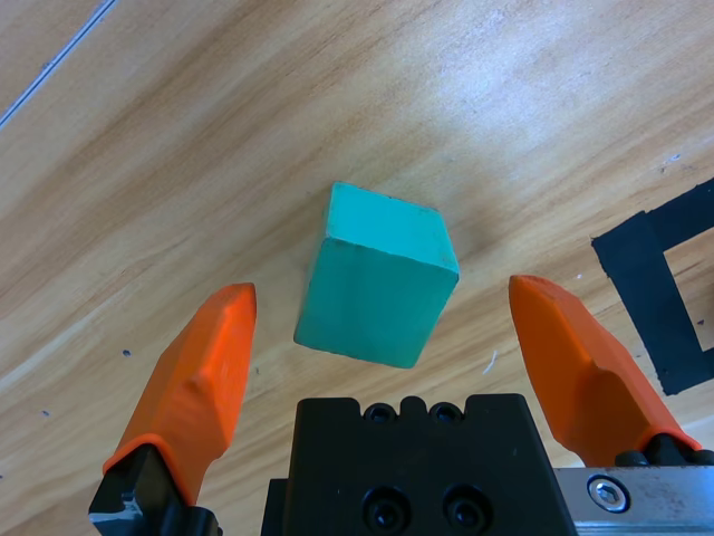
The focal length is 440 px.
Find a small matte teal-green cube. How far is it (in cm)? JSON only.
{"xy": [383, 281], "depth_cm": 12.4}
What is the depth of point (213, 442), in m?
0.101
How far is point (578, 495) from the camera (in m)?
0.067
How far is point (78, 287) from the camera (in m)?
0.176
